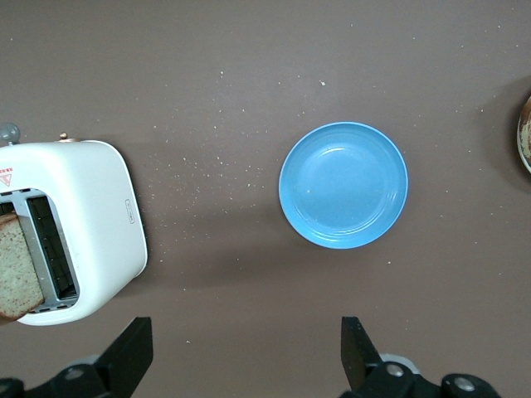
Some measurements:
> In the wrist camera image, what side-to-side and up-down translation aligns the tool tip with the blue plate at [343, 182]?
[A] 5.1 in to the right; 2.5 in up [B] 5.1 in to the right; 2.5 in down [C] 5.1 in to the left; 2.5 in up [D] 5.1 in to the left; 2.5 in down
[A] 5.1 in to the right; 2.5 in up
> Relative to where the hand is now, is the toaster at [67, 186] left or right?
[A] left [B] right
[A] left
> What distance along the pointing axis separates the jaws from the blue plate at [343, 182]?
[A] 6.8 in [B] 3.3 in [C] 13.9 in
[C] 13.9 in
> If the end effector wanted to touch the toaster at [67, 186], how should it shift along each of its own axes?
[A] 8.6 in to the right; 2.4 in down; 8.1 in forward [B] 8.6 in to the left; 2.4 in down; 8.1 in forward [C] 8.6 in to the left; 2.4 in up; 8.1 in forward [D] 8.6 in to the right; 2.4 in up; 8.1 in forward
[C] 8.6 in to the left; 2.4 in up; 8.1 in forward
